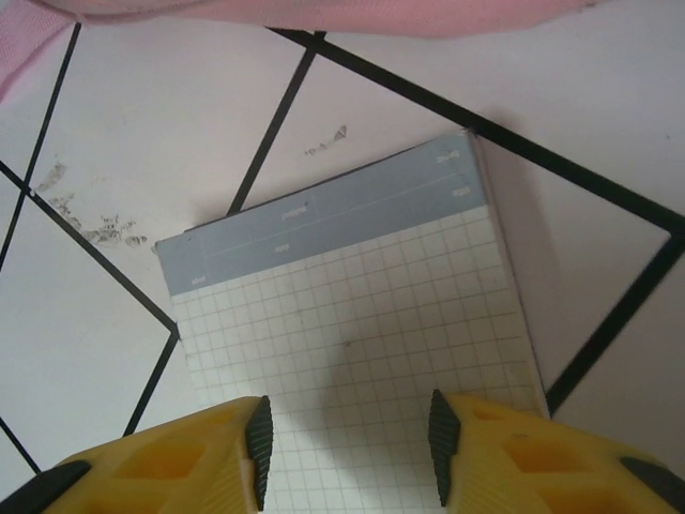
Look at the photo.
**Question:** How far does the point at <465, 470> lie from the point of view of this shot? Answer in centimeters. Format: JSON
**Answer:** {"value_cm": 7.4}

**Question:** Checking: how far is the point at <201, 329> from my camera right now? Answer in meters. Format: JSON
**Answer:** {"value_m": 0.121}

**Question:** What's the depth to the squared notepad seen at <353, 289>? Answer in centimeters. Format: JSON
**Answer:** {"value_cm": 10.3}

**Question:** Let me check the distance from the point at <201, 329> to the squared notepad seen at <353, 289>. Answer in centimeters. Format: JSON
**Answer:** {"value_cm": 4.8}

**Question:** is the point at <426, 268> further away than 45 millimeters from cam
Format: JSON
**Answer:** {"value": true}

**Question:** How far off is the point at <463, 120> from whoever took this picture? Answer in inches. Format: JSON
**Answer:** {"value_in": 4.0}

